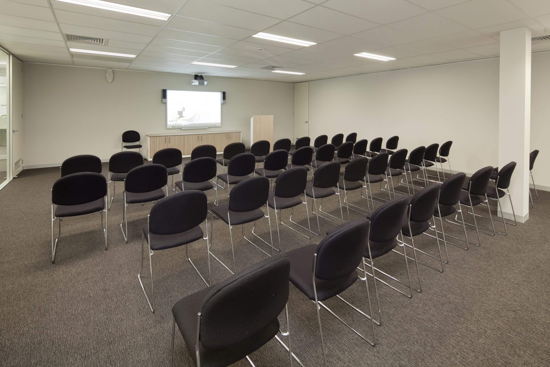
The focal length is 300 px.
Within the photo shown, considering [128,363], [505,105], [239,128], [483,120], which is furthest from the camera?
[239,128]

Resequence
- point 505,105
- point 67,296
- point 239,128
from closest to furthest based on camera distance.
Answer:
point 67,296
point 505,105
point 239,128

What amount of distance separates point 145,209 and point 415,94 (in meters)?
7.84

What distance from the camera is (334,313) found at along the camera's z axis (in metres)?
2.58

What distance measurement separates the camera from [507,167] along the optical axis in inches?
167

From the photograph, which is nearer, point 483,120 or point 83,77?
point 483,120

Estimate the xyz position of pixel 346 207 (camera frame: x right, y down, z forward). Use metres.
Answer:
(1.29, 0.44, 5.40)

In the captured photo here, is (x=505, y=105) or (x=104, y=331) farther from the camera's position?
(x=505, y=105)

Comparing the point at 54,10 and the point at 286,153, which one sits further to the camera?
the point at 286,153

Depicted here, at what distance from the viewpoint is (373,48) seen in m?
6.06

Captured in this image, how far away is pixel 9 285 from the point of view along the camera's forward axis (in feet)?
9.47

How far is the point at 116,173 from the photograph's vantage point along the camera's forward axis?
16.9 feet

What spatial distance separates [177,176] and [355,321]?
6038 mm

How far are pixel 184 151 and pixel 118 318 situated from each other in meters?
8.75

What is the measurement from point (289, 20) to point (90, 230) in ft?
13.5

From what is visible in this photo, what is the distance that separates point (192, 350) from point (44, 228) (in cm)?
399

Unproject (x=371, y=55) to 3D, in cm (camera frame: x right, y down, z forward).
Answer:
(222, -295, 684)

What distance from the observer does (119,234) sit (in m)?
4.14

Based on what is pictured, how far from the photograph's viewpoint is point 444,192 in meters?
3.42

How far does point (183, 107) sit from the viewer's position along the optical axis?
1080cm

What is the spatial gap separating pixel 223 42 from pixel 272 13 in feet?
6.57

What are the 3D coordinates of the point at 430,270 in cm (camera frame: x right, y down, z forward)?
(171, 96, 329)

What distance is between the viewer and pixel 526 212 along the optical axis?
4.75 meters
